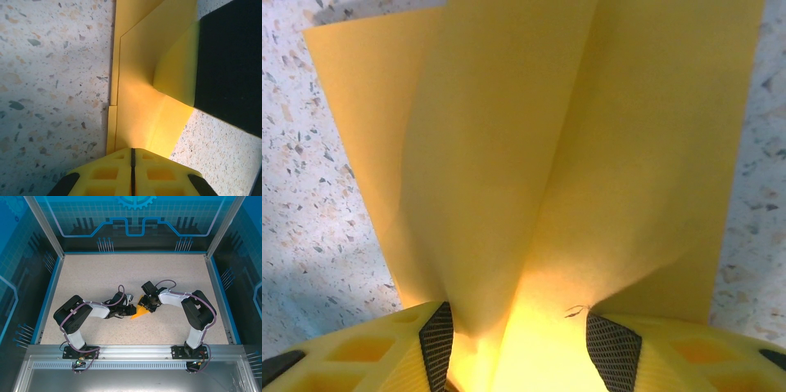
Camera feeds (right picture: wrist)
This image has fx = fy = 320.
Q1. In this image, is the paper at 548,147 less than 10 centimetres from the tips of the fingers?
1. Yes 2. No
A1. 1. Yes

